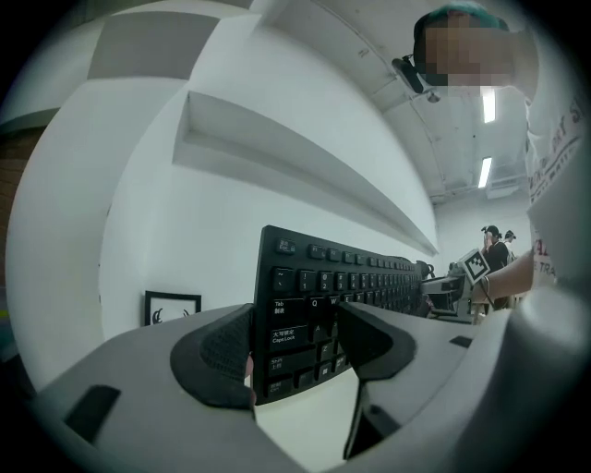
Query: Depth of the keyboard at (323, 287) from the viewer? (Unit: centimetres)
Result: 9.6 centimeters.
Query: For the log: distance between the spot at pixel (404, 165) and the keyboard at (323, 287)? (Unit: centimetres)
Result: 169.8 centimeters.
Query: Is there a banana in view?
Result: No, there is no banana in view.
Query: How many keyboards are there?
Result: There is one keyboard.
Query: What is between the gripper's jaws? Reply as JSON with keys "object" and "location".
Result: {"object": "black keyboard", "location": "between the gripper's jaws"}
Query: Camera distance of the spot at pixel (404, 180)? (Unit: centimetres)
Result: 104.1 centimeters.
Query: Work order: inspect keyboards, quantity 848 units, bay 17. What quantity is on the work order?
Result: 848 units
